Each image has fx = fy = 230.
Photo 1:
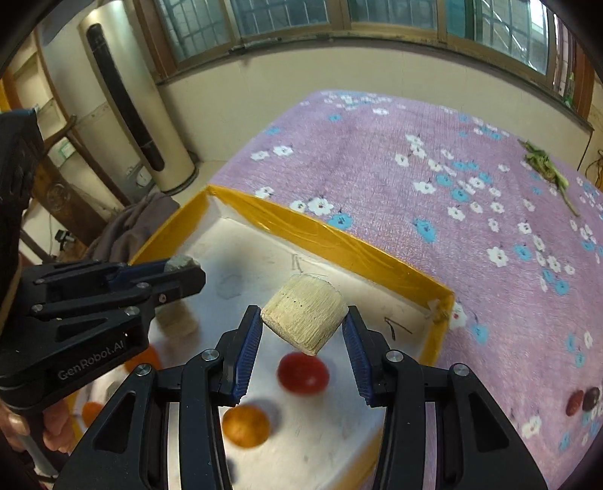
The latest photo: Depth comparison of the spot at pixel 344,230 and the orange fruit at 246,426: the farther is the spot at pixel 344,230.
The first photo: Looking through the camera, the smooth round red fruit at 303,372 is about 12.3 cm away.
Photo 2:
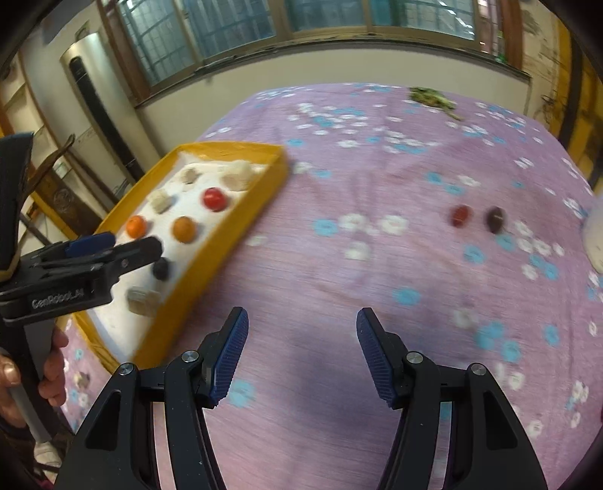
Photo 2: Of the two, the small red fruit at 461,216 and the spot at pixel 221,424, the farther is the small red fruit at 461,216.
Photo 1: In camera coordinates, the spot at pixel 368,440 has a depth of 11.0 cm.
